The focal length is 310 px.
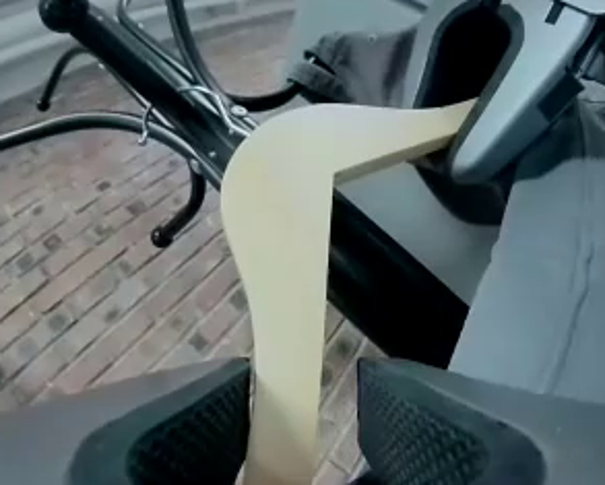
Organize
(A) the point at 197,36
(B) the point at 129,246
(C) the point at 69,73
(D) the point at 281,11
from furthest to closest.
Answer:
1. (D) the point at 281,11
2. (A) the point at 197,36
3. (C) the point at 69,73
4. (B) the point at 129,246

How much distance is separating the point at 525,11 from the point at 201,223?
73.5 centimetres

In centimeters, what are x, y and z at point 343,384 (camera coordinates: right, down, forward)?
(8.3, 29.1, 61.0)

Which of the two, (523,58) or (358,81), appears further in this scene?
(358,81)

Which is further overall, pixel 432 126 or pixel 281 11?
pixel 281 11

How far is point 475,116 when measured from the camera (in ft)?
0.423

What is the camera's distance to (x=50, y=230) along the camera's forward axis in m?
0.633

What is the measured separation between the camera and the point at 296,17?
39.9cm

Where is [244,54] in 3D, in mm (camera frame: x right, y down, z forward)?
(-276, -879, 1295)

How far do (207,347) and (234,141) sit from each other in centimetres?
50.0

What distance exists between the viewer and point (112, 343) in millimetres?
547

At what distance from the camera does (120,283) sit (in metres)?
0.615

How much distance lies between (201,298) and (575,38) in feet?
2.218

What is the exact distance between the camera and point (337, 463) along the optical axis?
527mm

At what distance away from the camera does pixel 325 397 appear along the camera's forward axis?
0.590 m

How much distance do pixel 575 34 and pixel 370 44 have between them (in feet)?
0.471

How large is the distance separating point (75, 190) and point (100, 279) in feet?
0.929

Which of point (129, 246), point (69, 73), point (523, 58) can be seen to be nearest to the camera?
point (523, 58)

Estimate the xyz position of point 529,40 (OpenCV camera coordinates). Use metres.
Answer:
(0.101, -0.087, 0.102)

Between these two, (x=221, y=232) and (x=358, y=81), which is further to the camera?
(x=221, y=232)

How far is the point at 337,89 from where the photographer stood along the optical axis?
0.230 meters

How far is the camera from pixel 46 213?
64.9 cm

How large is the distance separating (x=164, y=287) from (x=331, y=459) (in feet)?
1.558
